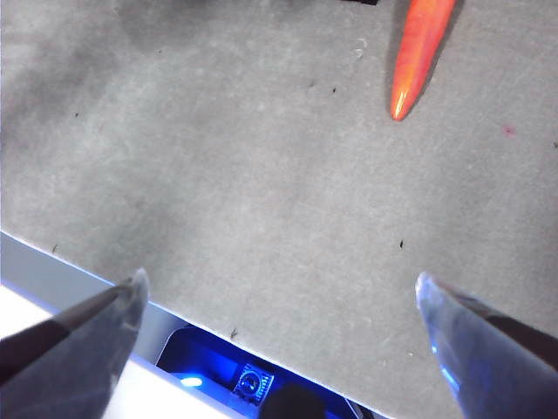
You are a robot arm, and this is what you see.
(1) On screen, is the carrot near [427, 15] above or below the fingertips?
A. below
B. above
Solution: B.
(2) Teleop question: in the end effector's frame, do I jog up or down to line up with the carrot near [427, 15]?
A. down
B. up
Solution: B.
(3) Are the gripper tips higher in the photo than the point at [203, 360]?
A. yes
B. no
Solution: A.
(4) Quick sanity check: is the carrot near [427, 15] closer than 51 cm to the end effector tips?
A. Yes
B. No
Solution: A.
